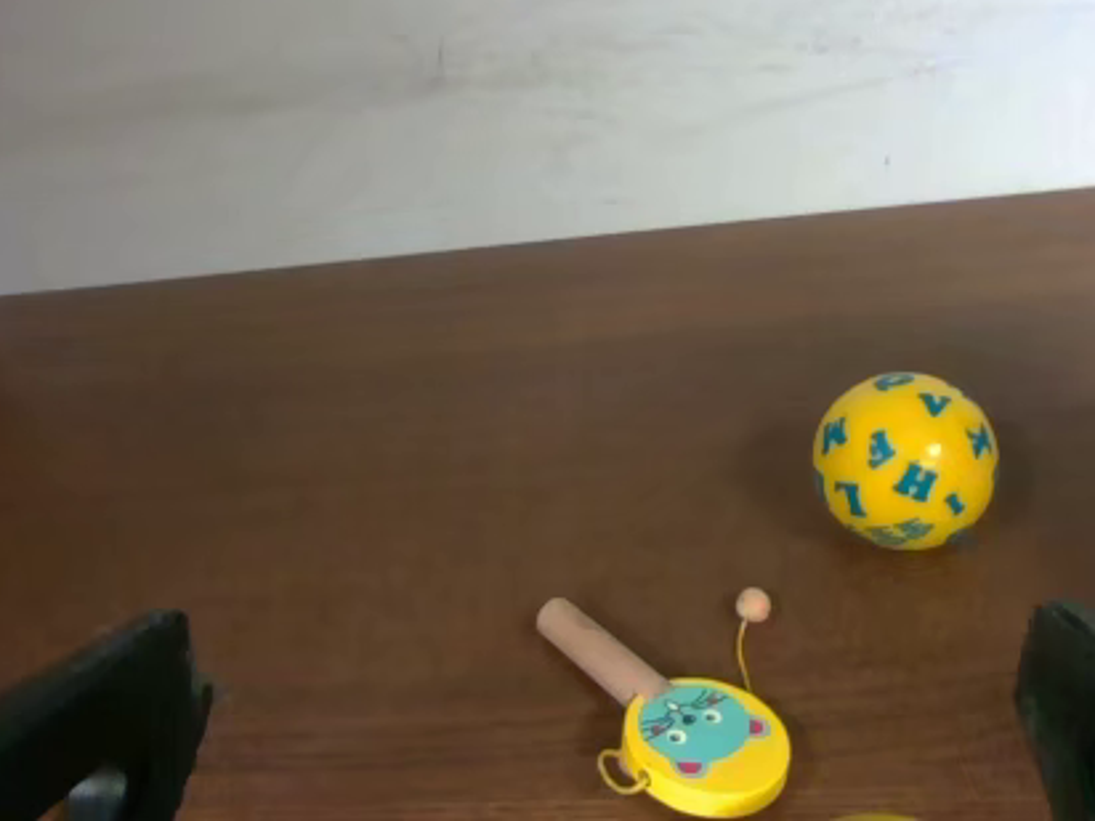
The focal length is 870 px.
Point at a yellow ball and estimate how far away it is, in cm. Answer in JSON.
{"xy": [902, 453], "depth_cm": 31.4}
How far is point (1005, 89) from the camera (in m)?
0.59
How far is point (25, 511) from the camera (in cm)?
43.4
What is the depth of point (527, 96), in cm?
60.2
